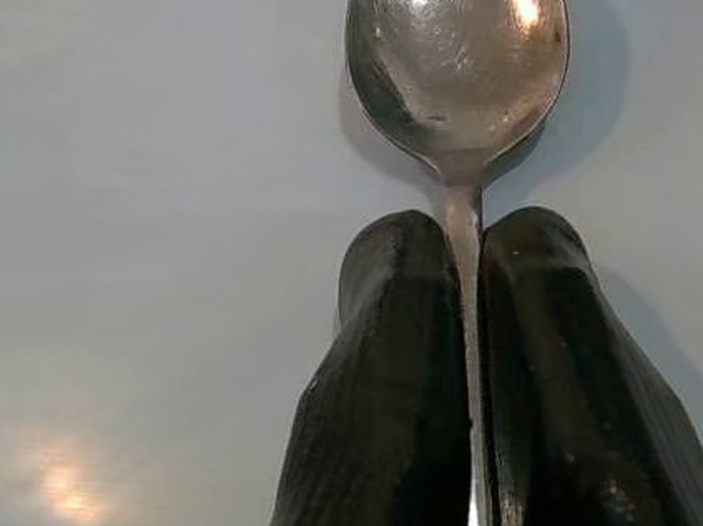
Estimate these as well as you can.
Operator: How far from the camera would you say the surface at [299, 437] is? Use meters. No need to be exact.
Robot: around 0.07 meters
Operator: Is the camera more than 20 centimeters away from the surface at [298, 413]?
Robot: no
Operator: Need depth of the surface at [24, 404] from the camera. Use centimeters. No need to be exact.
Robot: around 11 centimeters
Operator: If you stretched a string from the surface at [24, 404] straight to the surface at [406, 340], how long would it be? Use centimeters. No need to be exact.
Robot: around 8 centimeters
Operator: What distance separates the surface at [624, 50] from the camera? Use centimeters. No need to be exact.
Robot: around 12 centimeters
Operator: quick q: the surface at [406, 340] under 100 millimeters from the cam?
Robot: yes
